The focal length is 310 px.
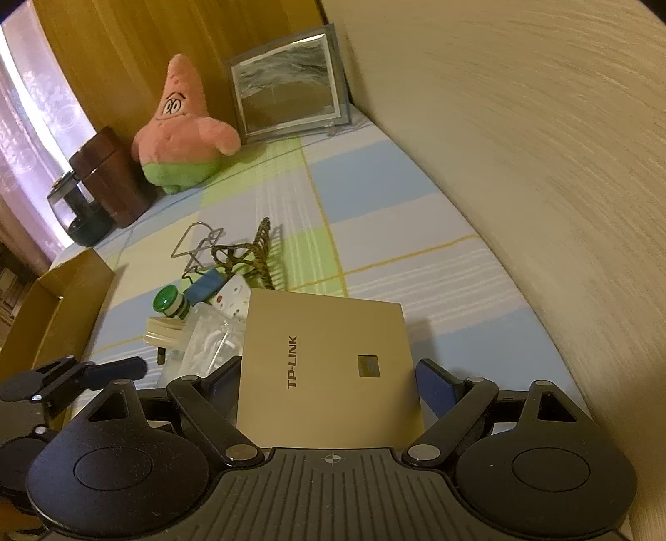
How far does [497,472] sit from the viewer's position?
47mm

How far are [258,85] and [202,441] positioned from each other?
0.544 meters

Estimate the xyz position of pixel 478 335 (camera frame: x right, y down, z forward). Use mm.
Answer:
(94, 31, 184)

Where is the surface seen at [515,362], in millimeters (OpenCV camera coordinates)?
(112, 46, 163)

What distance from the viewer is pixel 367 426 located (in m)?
0.118

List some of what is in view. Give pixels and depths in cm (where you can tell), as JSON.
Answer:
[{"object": "cardboard box", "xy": [54, 308]}, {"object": "beige TP-LINK panel", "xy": [329, 371], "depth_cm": 13.0}]

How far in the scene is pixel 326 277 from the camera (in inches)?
10.13

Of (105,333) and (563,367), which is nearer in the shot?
(563,367)

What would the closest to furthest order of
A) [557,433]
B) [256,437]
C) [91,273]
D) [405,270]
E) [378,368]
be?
[557,433] < [256,437] < [378,368] < [405,270] < [91,273]

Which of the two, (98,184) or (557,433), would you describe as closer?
(557,433)

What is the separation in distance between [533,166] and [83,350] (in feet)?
1.630

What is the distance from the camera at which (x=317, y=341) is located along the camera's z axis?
0.137 metres

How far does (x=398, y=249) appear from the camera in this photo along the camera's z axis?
25.3 centimetres

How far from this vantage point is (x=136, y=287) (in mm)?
351

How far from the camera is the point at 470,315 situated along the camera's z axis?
195 millimetres

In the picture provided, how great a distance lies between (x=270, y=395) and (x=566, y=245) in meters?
0.162

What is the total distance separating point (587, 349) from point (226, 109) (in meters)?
0.628

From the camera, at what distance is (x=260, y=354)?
0.128m
